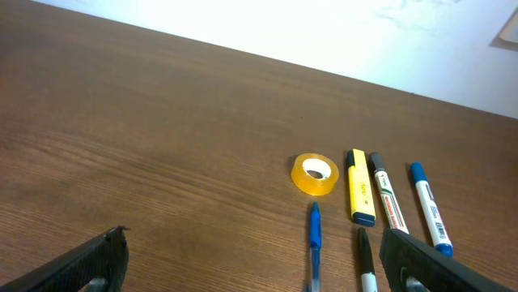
Using pixel coordinates with the origin at the top-left corner, does the blue marker near (434,221) have a smaller x value than the blue pen near (316,227)?
[A] yes [B] no
Answer:
[B]
If the image were flipped horizontally, which would be further left, the blue pen near (316,227) or the blue marker near (434,221)?
[A] the blue marker [B] the blue pen
Answer:
[A]
Of the two sideways gaps around the white marker near (392,210), is the gap to the left border the larger one?
[A] yes [B] no
Answer:
[A]
A robot computes the horizontal offset from the yellow tape roll near (312,163) to the white marker near (392,210) in image pixels, with x increasing rightward. Is that offset negative or positive?
[A] positive [B] negative
Answer:
[A]
